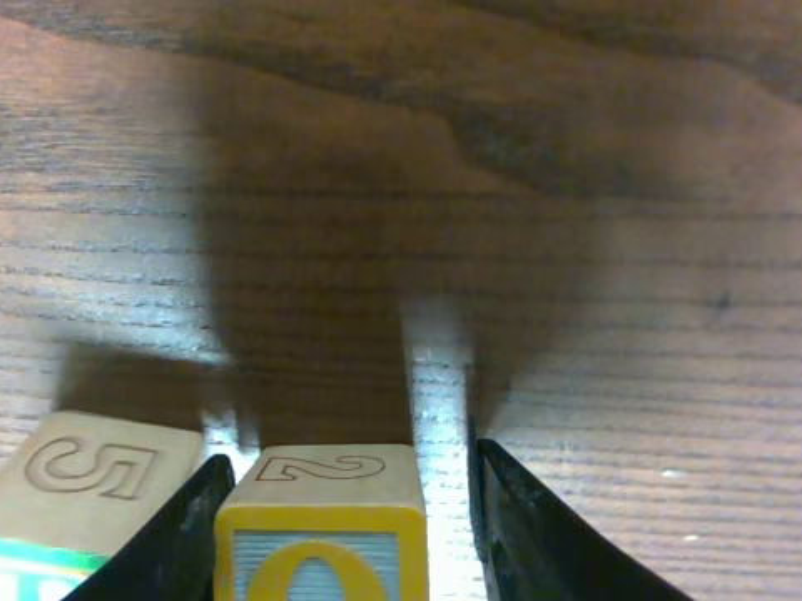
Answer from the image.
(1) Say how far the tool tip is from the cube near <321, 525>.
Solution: 19 mm
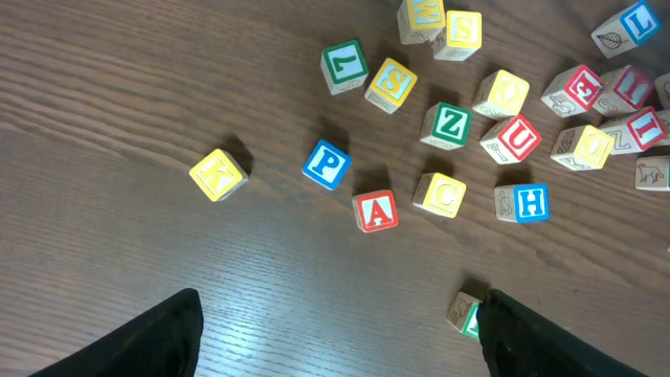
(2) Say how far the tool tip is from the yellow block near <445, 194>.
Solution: 204 mm
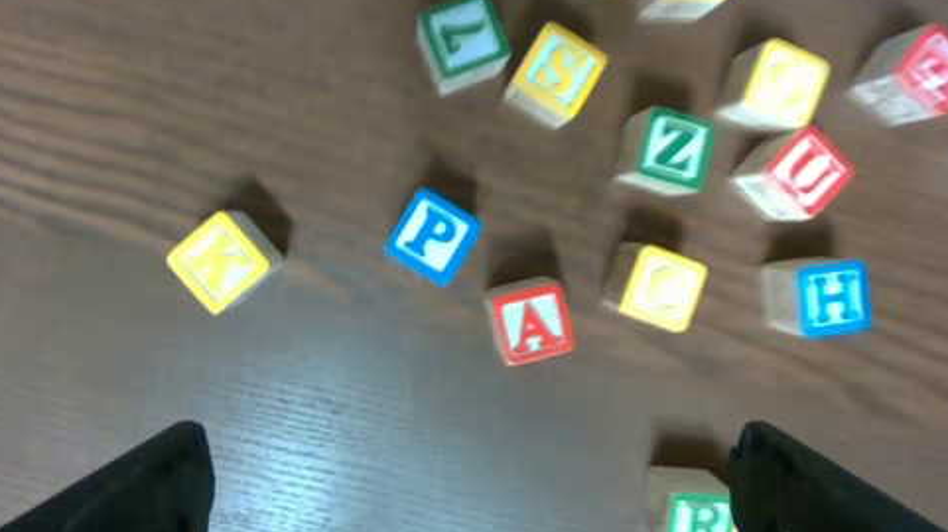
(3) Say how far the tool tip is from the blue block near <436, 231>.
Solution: 168 mm
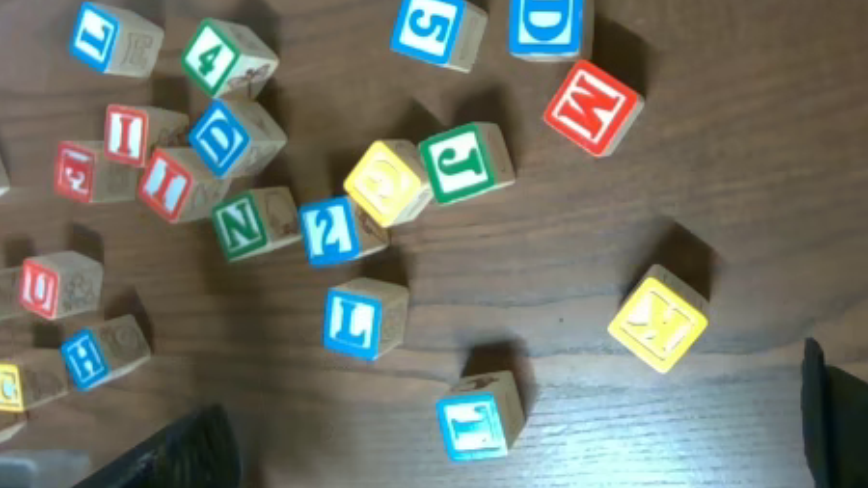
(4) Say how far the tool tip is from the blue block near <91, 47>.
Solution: 355 mm
